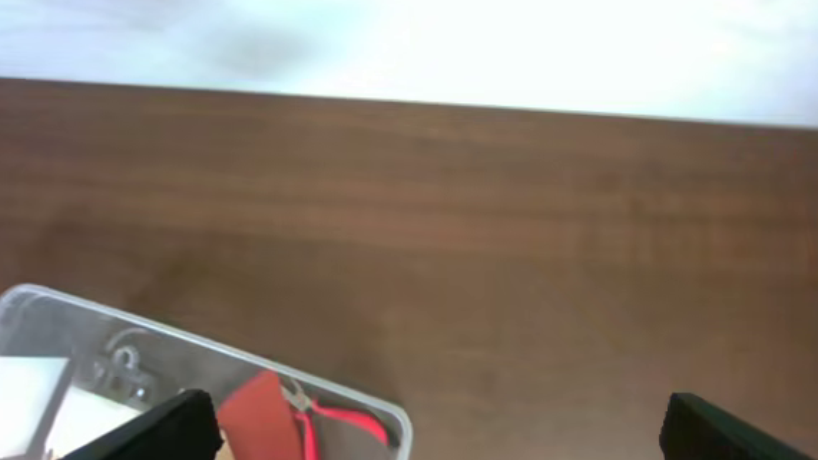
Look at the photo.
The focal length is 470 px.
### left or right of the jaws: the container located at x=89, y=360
Left.

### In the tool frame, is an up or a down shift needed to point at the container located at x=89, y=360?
Down.

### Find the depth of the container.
40.2 cm.

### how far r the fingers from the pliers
34.9 cm.

